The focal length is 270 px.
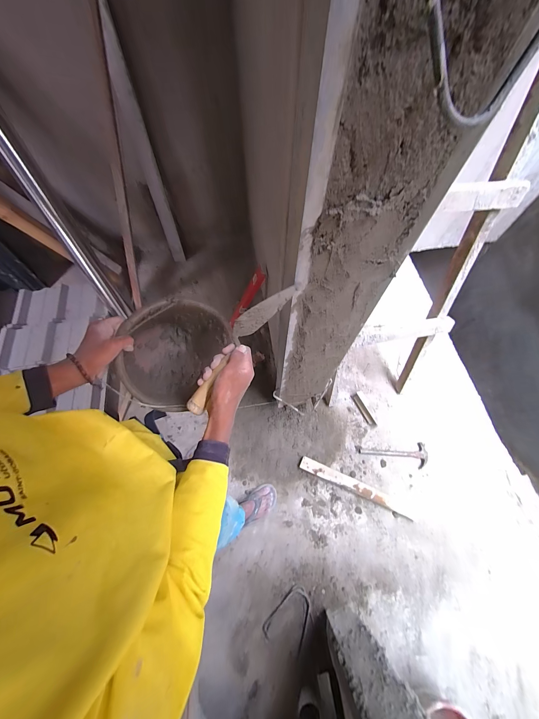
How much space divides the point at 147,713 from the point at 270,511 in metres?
1.054

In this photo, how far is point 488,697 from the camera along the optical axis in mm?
889

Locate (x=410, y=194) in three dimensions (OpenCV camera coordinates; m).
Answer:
(0.183, -0.213, 0.344)

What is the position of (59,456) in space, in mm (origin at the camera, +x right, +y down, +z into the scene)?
(-237, 109, 300)

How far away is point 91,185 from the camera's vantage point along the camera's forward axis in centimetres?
131.5

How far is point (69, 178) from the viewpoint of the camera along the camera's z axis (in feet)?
4.144

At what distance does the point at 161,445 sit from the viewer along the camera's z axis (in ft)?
1.702

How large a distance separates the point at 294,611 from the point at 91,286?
180.8 cm

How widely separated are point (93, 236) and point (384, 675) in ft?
6.918

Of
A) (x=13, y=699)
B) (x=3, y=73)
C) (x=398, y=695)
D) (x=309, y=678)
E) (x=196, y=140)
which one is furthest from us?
(x=196, y=140)

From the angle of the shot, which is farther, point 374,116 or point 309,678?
point 309,678

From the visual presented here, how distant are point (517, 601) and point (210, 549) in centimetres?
138.9

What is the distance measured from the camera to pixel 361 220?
36.4cm

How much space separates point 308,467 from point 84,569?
1.102 metres

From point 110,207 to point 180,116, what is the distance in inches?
28.94

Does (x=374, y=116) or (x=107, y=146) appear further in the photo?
(x=107, y=146)

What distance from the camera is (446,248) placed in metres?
2.030

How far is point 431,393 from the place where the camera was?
137.0 centimetres

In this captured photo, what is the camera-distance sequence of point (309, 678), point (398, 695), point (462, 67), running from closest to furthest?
point (462, 67) → point (398, 695) → point (309, 678)

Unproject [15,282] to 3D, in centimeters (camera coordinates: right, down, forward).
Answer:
(-147.8, -44.7, 154.6)

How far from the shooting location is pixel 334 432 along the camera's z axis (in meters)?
1.304

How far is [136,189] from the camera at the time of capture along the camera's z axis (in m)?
1.421

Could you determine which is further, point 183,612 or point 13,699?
point 183,612
